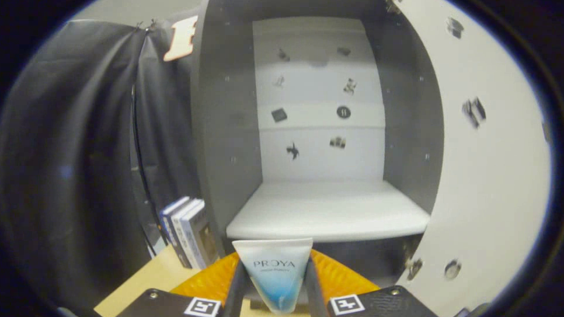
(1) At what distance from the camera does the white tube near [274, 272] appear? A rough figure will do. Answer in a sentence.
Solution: That's 113 millimetres.
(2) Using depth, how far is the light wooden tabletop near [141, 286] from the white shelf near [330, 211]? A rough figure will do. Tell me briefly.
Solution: Approximately 650 millimetres.
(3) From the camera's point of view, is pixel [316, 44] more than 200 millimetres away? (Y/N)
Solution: Y
